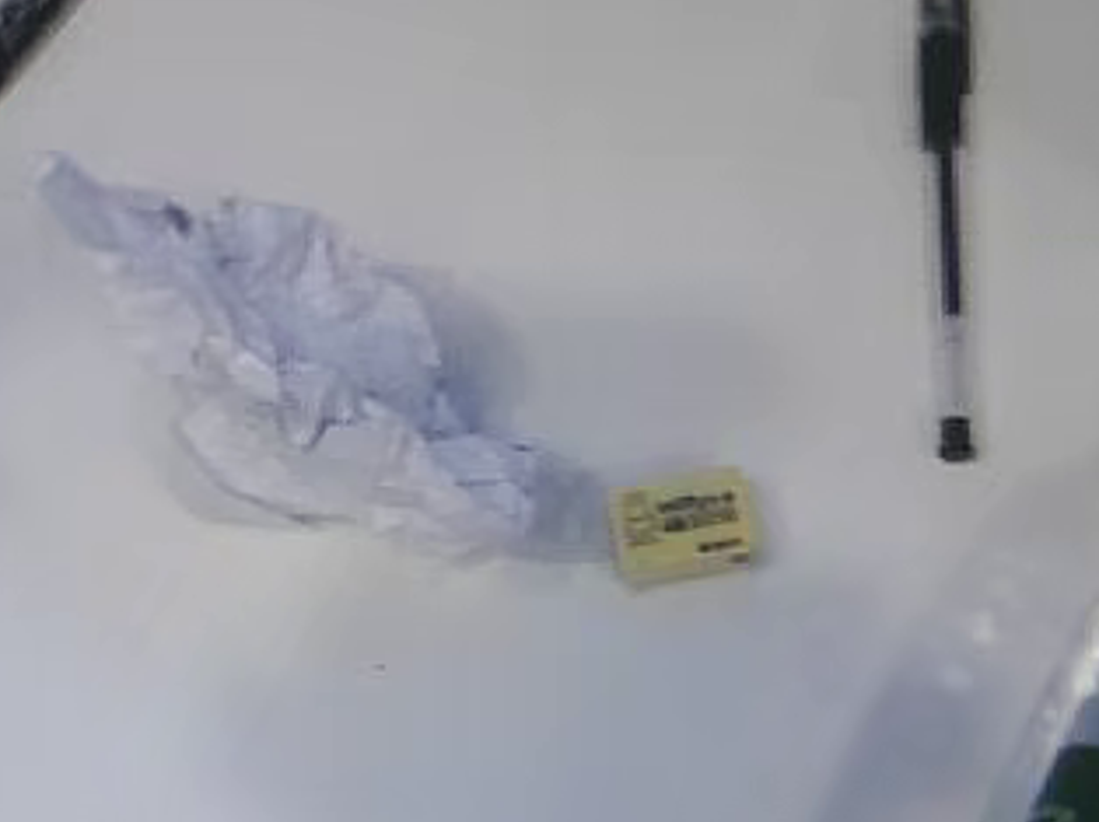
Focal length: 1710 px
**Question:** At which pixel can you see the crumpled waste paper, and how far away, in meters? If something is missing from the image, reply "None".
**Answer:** (316, 376), 0.36 meters

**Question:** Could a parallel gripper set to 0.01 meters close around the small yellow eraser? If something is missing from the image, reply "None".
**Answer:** Nope

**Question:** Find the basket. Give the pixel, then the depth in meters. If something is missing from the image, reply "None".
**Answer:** None

